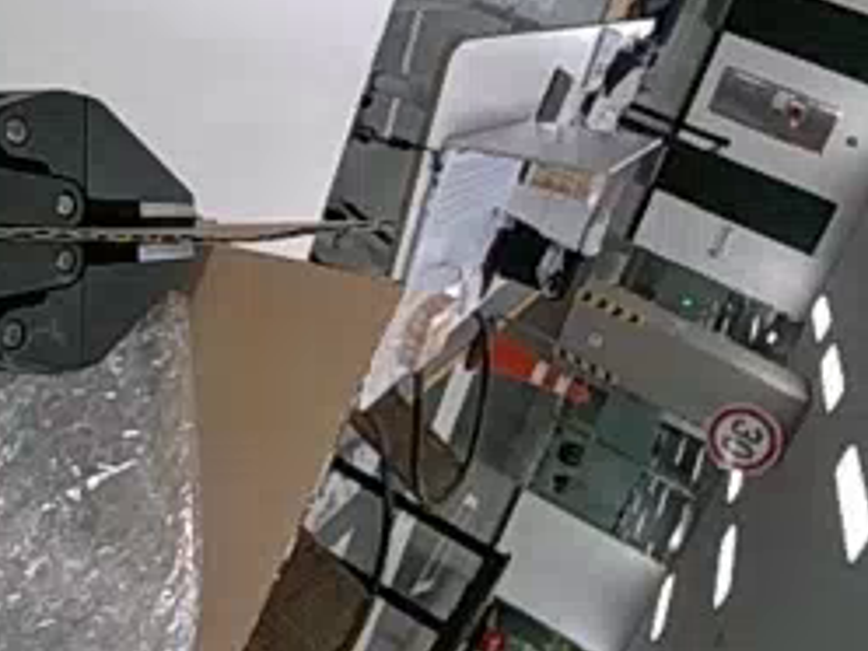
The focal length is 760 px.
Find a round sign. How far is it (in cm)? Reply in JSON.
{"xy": [747, 439], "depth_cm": 478.1}
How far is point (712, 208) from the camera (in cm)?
1043.3
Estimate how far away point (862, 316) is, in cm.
721.8
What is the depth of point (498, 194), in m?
1.349
